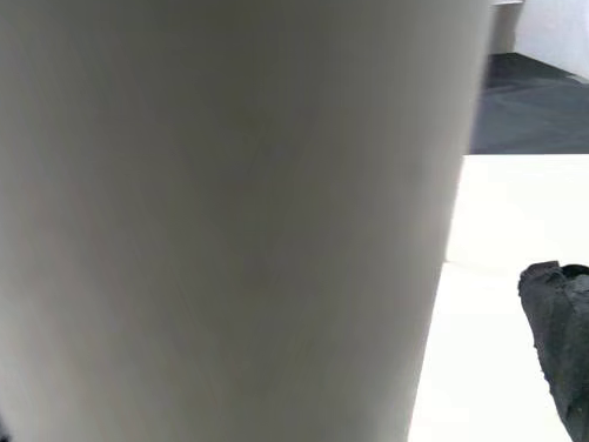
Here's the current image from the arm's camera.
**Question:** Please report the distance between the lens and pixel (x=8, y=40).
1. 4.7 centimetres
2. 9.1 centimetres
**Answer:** 1

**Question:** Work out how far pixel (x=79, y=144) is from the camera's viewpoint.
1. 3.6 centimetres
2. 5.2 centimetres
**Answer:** 2

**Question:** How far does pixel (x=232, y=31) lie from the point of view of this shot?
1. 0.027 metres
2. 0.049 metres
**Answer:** 2

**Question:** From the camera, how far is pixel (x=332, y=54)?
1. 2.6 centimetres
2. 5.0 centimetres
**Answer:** 2

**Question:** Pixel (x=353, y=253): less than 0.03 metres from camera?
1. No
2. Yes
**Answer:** 1

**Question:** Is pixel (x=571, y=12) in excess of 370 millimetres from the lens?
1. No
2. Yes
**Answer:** 2

